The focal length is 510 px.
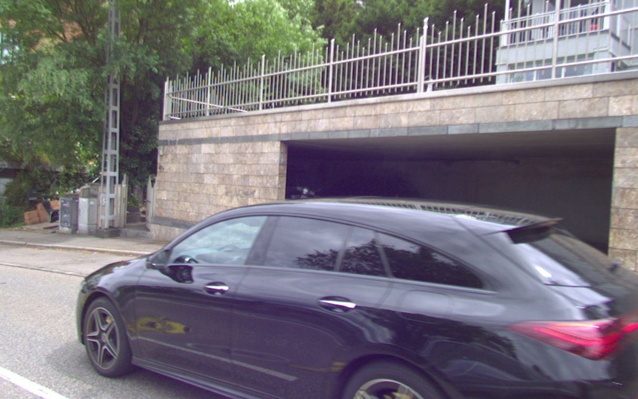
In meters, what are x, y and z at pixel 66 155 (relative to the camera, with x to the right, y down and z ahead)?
(-8.70, -1.48, 16.88)

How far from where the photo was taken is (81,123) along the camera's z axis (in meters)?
14.2

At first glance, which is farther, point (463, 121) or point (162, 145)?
point (162, 145)

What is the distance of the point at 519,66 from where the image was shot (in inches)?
304

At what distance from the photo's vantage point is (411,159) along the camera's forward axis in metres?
17.5

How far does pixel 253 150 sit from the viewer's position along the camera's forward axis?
38.0ft

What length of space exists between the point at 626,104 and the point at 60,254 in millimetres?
12139

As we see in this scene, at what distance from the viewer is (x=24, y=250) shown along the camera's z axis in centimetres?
1320

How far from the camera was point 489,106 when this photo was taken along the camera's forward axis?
784cm

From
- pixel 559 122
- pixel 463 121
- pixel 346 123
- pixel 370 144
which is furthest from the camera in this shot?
pixel 370 144

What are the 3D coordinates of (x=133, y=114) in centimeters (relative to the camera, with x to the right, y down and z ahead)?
(-613, -275, 1634)

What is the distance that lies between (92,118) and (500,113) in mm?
10650

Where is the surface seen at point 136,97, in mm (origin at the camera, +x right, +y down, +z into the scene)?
(-5861, -3188, 15814)

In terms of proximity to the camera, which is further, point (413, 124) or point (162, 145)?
point (162, 145)

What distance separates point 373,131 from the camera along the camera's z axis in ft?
30.3

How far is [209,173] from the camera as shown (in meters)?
12.8

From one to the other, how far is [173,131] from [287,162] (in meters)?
4.46

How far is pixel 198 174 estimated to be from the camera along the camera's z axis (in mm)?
13077

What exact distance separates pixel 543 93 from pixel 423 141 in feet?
10.0

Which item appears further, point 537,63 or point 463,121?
point 463,121

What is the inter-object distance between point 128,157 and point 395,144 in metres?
9.73

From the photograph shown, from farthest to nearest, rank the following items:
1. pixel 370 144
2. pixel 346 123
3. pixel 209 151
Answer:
pixel 209 151 → pixel 370 144 → pixel 346 123

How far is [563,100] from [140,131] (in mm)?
13163
